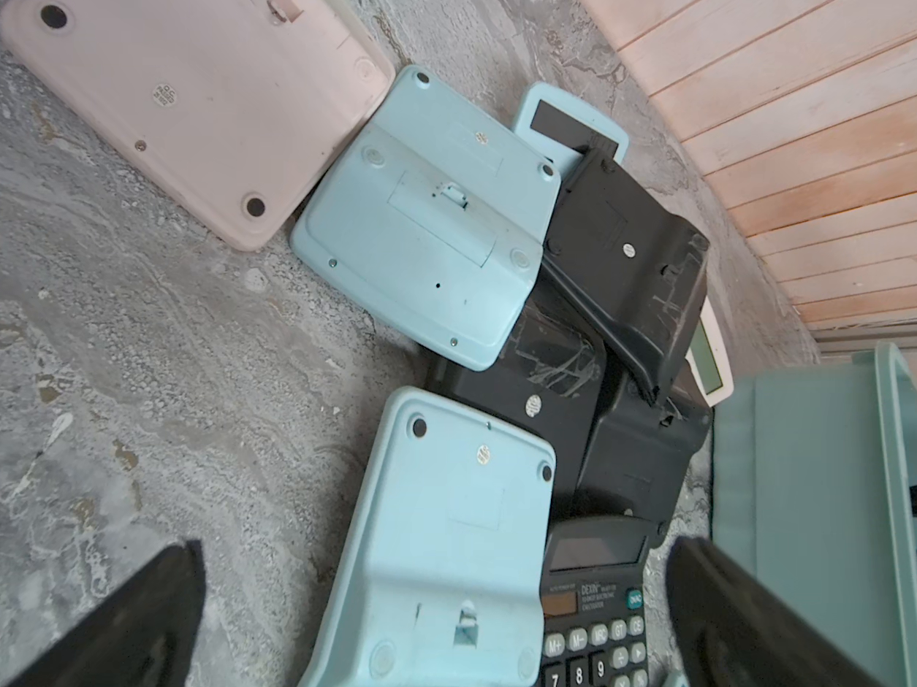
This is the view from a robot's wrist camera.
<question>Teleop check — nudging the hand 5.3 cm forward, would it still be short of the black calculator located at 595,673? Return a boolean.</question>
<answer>true</answer>
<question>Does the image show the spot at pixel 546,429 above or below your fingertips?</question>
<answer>above</answer>
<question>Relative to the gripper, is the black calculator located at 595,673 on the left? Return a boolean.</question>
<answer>false</answer>
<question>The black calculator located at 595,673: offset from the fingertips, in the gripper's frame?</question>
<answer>right: 9.3 cm / down: 22.9 cm / forward: 9.4 cm</answer>
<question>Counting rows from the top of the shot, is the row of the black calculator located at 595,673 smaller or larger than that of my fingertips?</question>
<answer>larger</answer>
